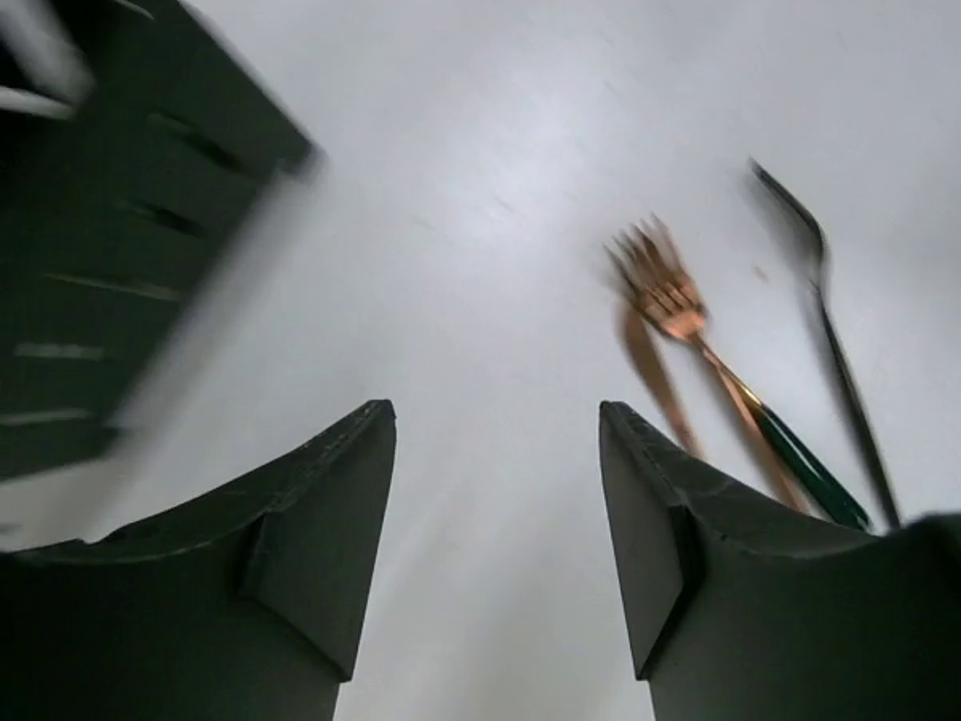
Query: How far does the hand need to go straight ahead to be even with the slim dark utensil located at x=819, y=245? Report lengths in centimeters.
Result: 15.7
Query: Should the hand be moved left or right to match up with the slim dark utensil located at x=819, y=245?
Result: right
